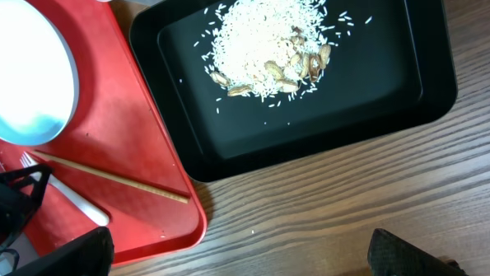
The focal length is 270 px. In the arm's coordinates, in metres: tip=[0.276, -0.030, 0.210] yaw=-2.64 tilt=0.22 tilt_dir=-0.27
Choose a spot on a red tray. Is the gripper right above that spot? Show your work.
Red tray: pixel (114, 138)
Going straight down, the gripper lands at: (271, 121)
Error right in the image ≈ -0.203 m
Error up in the image ≈ -0.033 m
Image right, in the arm's axes = (cos(yaw), sin(yaw)) = (cos(-2.64), sin(-2.64)) = (-0.877, -0.481)
Image up, in the arm's axes = (-sin(yaw), cos(yaw)) = (0.481, -0.877)
Move = error right × image right + error up × image up = -0.203 × (-0.877, -0.481) + (-0.033) × (0.481, -0.877) = (0.162, 0.127) m
Target = tip + move = (0.276, -0.030) + (0.162, 0.127) = (0.438, 0.097) m
Distance to move = √(0.162² + 0.127²) = 0.206 m
Lined up (within 0.02 m)? 0.206 ≥ 0.02, so no
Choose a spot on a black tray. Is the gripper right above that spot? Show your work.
Black tray: pixel (386, 92)
Going straight down, the gripper lands at: (271, 121)
Error right in the image ≈ 0.116 m
Error up in the image ≈ 0.035 m
Image right, in the arm's axes = (cos(yaw), sin(yaw)) = (cos(-2.64), sin(-2.64)) = (-0.877, -0.481)
Image up, in the arm's axes = (-sin(yaw), cos(yaw)) = (0.481, -0.877)
Move = error right × image right + error up × image up = 0.116 × (-0.877, -0.481) + 0.035 × (0.481, -0.877) = (-0.085, -0.086) m
Target = tip + move = (0.276, -0.030) + (-0.085, -0.086) = (0.191, -0.116) m
Distance to move = √((-0.085)² + (-0.086)²) = 0.121 m
Lined up (within 0.02 m)? 0.121 ≥ 0.02, so no
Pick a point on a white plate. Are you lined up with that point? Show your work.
White plate: pixel (27, 67)
Going straight down, the gripper lands at: (271, 121)
Error right in the image ≈ -0.312 m
Error up in the image ≈ 0.056 m
Image right, in the arm's axes = (cos(yaw), sin(yaw)) = (cos(-2.64), sin(-2.64)) = (-0.877, -0.481)
Image up, in the arm's axes = (-sin(yaw), cos(yaw)) = (0.481, -0.877)
Move = error right × image right + error up × image up = -0.312 × (-0.877, -0.481) + 0.056 × (0.481, -0.877) = (0.301, 0.101) m
Target = tip + move = (0.276, -0.030) + (0.301, 0.101) = (0.577, 0.071) m
Distance to move = √(0.301² + 0.101²) = 0.317 m
Lined up (within 0.02 m)? 0.317 ≥ 0.02, so no
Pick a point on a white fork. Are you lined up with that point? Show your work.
White fork: pixel (90, 209)
Going straight down, the gripper lands at: (271, 121)
Error right in the image ≈ -0.255 m
Error up in the image ≈ -0.141 m
Image right, in the arm's axes = (cos(yaw), sin(yaw)) = (cos(-2.64), sin(-2.64)) = (-0.877, -0.481)
Image up, in the arm's axes = (-sin(yaw), cos(yaw)) = (0.481, -0.877)
Move = error right × image right + error up × image up = -0.255 × (-0.877, -0.481) + (-0.141) × (0.481, -0.877) = (0.156, 0.246) m
Target = tip + move = (0.276, -0.030) + (0.156, 0.246) = (0.432, 0.216) m
Distance to move = √(0.156² + 0.246²) = 0.291 m
Lined up (within 0.02 m)? 0.291 ≥ 0.02, so no
